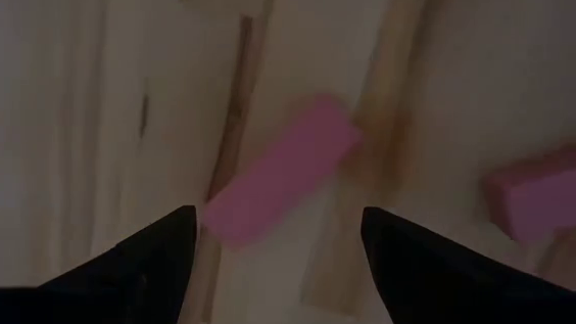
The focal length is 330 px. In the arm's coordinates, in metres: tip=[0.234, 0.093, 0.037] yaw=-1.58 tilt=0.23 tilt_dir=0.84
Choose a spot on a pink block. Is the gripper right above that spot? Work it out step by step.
Pink block: at (297, 162)
Spot straight below the gripper: (291, 186)
Error right in the picture ≈ 0.003 m
Error up in the picture ≈ 0.012 m
Picture right, in the arm's axes = (cos(yaw), sin(yaw)) = (cos(-1.58), sin(-1.58)) = (-0.009, -1.000)
Picture up, in the arm's axes = (-sin(yaw), cos(yaw)) = (1.000, -0.009)
Move = error right * picture right + error up * picture up = 0.003 * (-0.009, -1.000) + 0.012 * (1.000, -0.009) = (0.012, -0.003) m
Target = tip + move = (0.234, 0.093) + (0.012, -0.003) = (0.246, 0.090) m
Distance to move = sqrt(0.012^2 + (-0.003)^2) = 0.012 m
Lined up (within 0.02 m)? 0.012 < 0.02, so yes
